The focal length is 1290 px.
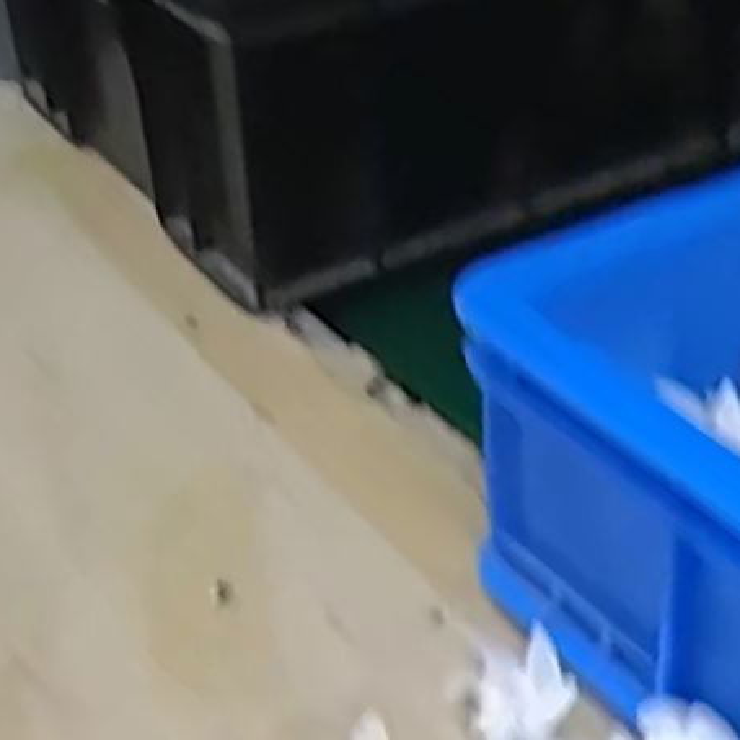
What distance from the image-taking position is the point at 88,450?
581 millimetres

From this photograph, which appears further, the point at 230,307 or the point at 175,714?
the point at 230,307

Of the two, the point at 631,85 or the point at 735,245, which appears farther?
the point at 631,85

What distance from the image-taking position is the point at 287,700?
1.389 feet

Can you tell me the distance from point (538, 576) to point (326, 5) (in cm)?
25.3

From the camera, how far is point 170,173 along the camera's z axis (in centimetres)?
65.1

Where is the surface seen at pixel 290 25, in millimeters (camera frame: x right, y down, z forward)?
(-33, -143, 530)

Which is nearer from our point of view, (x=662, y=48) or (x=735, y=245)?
(x=735, y=245)

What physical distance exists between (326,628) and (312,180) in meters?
0.22

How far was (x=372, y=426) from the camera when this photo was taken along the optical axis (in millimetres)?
548

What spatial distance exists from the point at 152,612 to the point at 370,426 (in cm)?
13.1

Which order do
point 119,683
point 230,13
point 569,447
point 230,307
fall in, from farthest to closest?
point 230,307 → point 230,13 → point 119,683 → point 569,447

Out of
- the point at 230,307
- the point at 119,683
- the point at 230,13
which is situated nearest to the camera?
the point at 119,683

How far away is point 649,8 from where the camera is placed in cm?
65.2

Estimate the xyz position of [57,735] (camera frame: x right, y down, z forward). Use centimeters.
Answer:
(-9.9, 11.6, 41.3)

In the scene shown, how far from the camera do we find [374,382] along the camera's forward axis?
0.56 meters

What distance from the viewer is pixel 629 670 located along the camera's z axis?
1.326ft

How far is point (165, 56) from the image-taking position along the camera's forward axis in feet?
1.99

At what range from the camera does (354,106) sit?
0.58 m

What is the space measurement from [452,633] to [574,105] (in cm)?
30.9

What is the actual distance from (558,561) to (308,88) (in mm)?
239

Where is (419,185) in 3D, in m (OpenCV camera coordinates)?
(0.024, -0.089, 0.618)

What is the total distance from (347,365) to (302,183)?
8.8 cm
